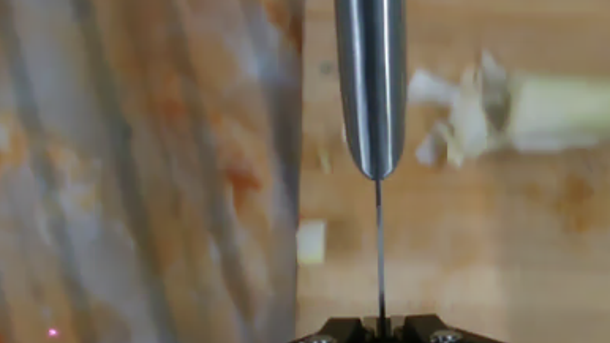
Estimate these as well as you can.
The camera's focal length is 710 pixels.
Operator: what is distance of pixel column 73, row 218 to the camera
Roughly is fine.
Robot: The camera is 38 cm from pixel column 73, row 218.
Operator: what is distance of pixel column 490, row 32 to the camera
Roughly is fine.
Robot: The camera is 33 cm from pixel column 490, row 32.
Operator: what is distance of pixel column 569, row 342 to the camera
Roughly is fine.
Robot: The camera is 34 cm from pixel column 569, row 342.
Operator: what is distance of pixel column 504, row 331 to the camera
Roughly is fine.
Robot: The camera is 34 cm from pixel column 504, row 331.
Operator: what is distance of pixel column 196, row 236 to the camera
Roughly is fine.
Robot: The camera is 37 cm from pixel column 196, row 236.
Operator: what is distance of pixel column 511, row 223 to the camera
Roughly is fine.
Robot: The camera is 34 cm from pixel column 511, row 223.
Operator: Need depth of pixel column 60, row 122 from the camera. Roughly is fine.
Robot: 37 cm.
